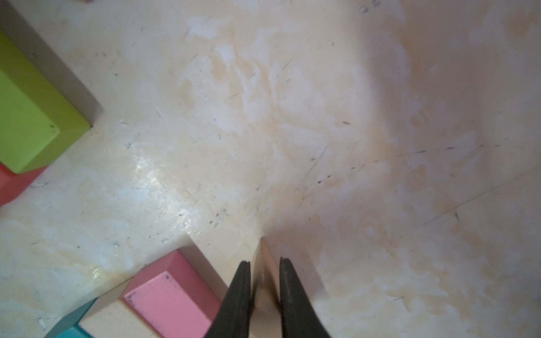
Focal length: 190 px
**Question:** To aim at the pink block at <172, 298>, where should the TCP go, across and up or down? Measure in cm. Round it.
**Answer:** left: 5, down: 2

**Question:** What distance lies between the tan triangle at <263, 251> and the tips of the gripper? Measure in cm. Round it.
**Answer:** 2

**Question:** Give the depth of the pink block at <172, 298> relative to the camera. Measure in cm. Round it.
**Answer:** 10

